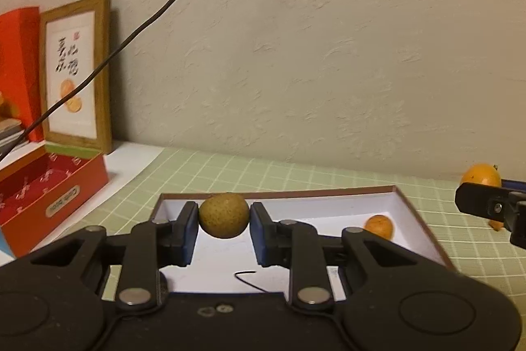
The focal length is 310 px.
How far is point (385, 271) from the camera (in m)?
0.07
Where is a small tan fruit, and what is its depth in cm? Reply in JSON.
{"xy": [222, 212], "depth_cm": 14.1}
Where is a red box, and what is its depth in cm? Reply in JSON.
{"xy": [43, 177], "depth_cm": 53.0}
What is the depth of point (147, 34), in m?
0.60
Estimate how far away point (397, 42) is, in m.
0.43
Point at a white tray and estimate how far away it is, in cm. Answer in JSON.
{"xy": [333, 210], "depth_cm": 39.1}
